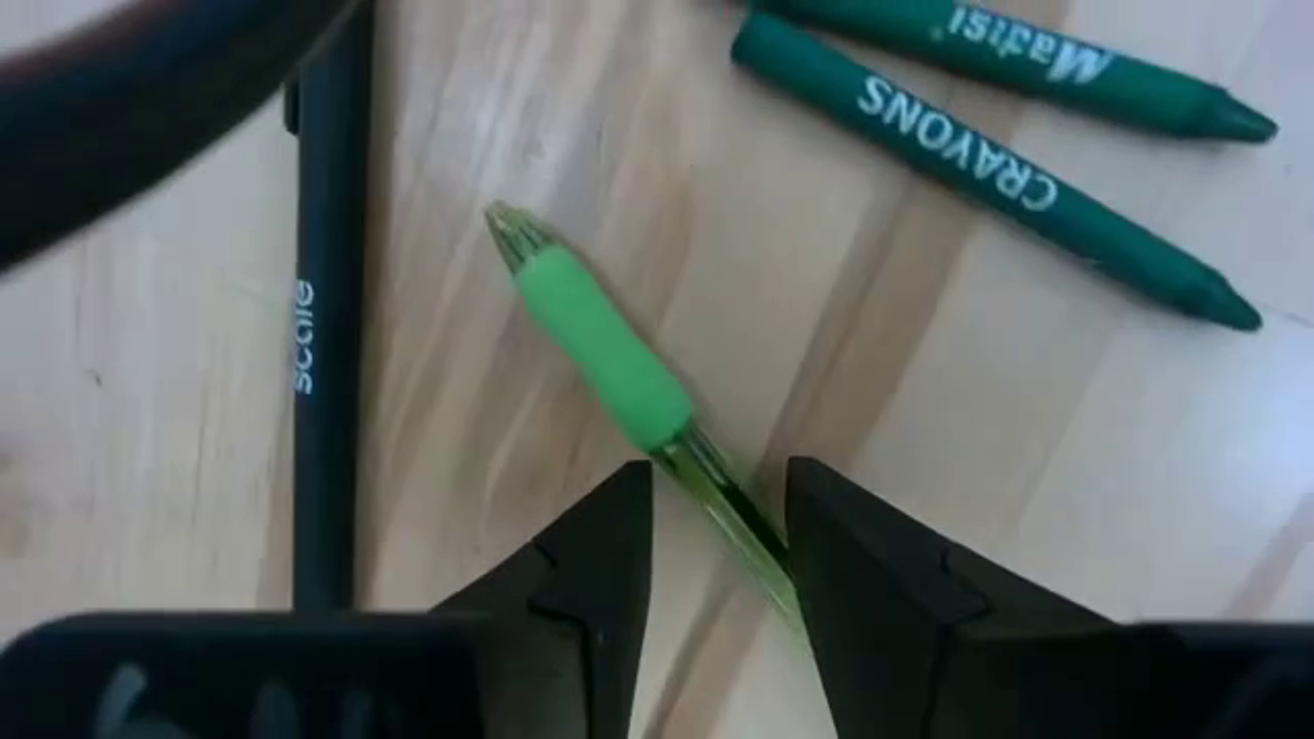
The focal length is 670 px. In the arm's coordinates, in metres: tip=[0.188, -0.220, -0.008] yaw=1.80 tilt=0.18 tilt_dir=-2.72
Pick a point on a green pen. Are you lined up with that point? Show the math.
Green pen: pixel (606, 358)
Where the gripper would land: (722, 492)
Gap right in the picture ~ -0.018 m
Gap up in the picture ~ 0.023 m
Picture right, in the arm's axes = (cos(yaw), sin(yaw)) = (cos(1.80), sin(1.80)) = (-0.227, 0.974)
Picture up, in the arm's axes = (-sin(yaw), cos(yaw)) = (-0.974, -0.227)
Move = gap right * picture right + gap up * picture up = -0.018 * (-0.227, 0.974) + 0.023 * (-0.974, -0.227) = (-0.018, -0.023) m
Goal = tip + move = (0.188, -0.220) + (-0.018, -0.023) = (0.170, -0.243) m
Distance to move = sqrt((-0.018)**2 + (-0.023)**2) = 0.029 m
Lined up (within 0.02 m)? 0.029 >= 0.02, so no
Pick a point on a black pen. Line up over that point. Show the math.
Black pen: pixel (331, 349)
Where the gripper would land: (722, 492)
Gap right in the picture ~ -0.065 m
Gap up in the picture ~ 0.023 m
Picture right, in the arm's axes = (cos(yaw), sin(yaw)) = (cos(1.80), sin(1.80)) = (-0.227, 0.974)
Picture up, in the arm's axes = (-sin(yaw), cos(yaw)) = (-0.974, -0.227)
Move = gap right * picture right + gap up * picture up = -0.065 * (-0.227, 0.974) + 0.023 * (-0.974, -0.227) = (-0.008, -0.069) m
Goal = tip + move = (0.188, -0.220) + (-0.008, -0.069) = (0.180, -0.289) m
Distance to move = sqrt((-0.008)**2 + (-0.069)**2) = 0.069 m
Lined up before the move (within 0.02 m)? 0.069 >= 0.02, so no
